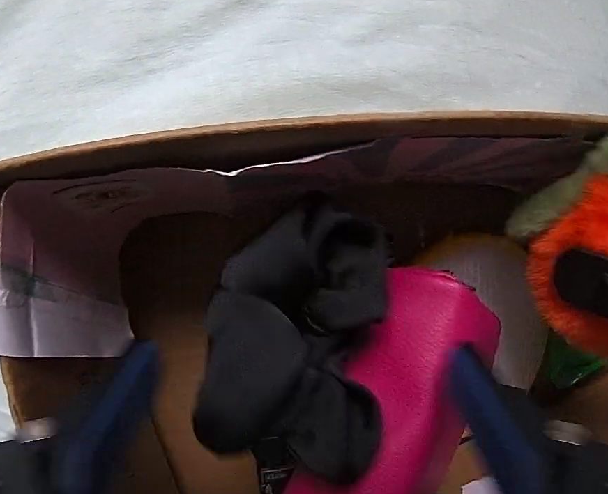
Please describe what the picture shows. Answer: The picture shows an open cardboard box on a white cloth surface, holding a black fabric item, a bright pink object, and a fuzzy orange item, with blurred dark blue gripper fingers in the foreground.
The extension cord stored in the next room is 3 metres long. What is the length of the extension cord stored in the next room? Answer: The extension cord is 3 metres long.
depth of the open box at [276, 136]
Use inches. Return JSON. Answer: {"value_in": 4.1}
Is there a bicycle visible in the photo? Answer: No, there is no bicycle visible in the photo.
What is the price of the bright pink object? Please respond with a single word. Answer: Unknown
